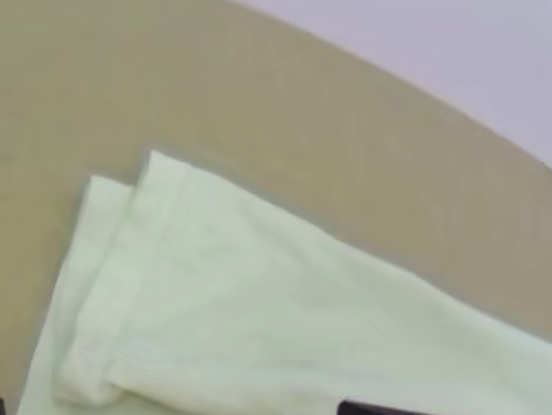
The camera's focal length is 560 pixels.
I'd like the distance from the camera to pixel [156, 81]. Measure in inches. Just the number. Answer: 12
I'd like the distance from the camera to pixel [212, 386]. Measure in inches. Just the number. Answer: 9
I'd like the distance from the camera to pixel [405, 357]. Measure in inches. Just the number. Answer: 12
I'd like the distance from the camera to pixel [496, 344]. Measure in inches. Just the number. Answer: 13
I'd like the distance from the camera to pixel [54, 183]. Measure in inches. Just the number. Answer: 10
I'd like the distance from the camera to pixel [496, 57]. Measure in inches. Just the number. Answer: 20
